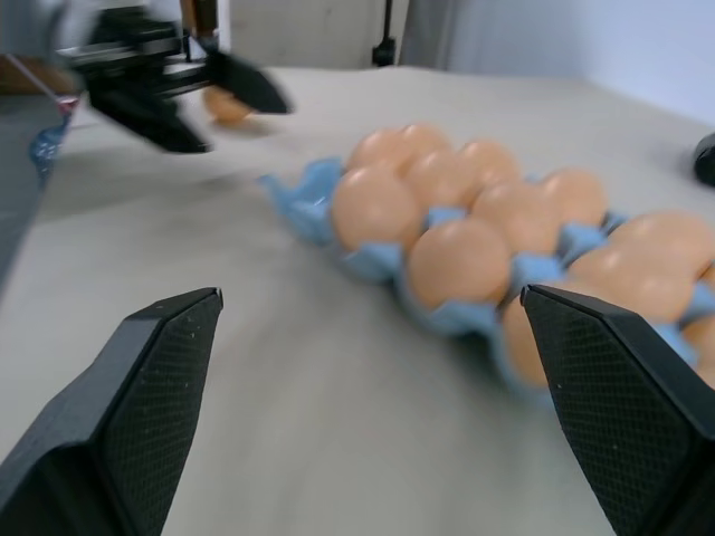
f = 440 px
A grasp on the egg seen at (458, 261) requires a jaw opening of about 1.6 inches.
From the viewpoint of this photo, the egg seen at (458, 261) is 6.6 inches away.
